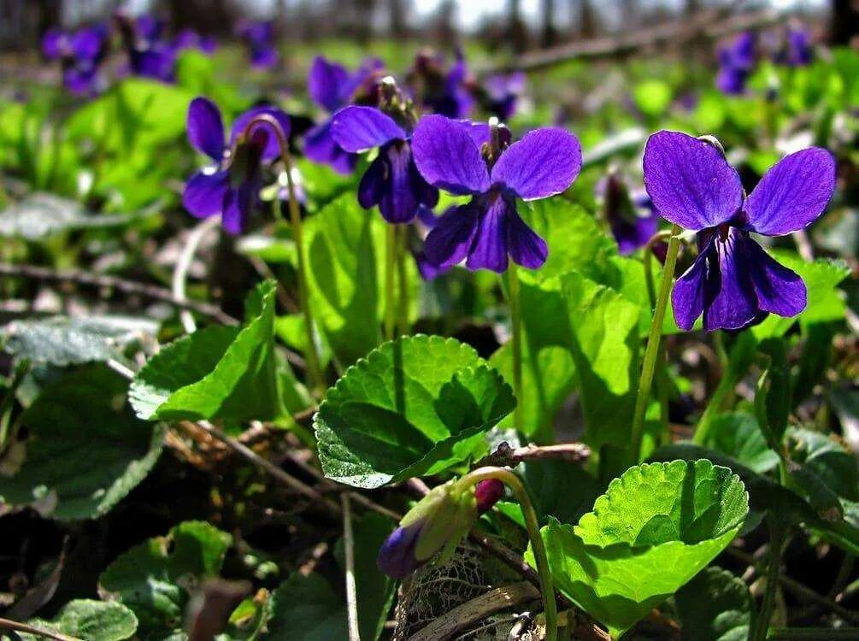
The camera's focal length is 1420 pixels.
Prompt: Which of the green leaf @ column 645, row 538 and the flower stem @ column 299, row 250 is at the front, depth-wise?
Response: the green leaf

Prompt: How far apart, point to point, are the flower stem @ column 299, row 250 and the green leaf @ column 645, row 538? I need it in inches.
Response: about 2.4 in

